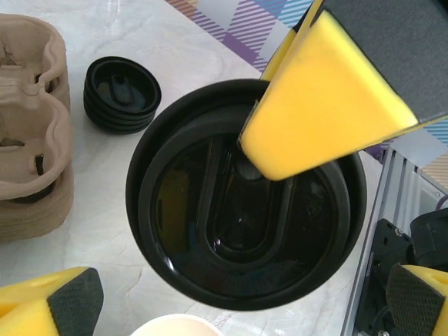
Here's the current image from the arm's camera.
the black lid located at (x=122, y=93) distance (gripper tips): 14 in
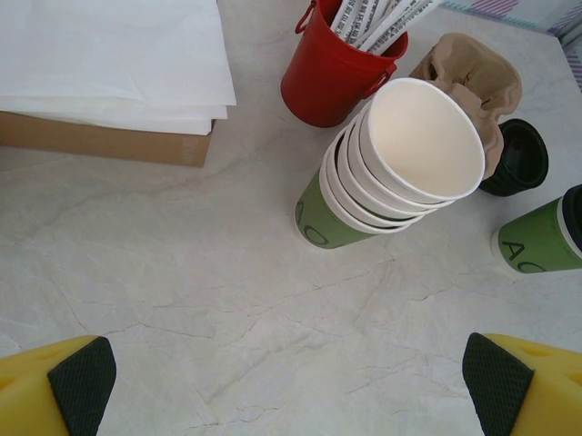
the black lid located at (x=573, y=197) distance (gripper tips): 15 in
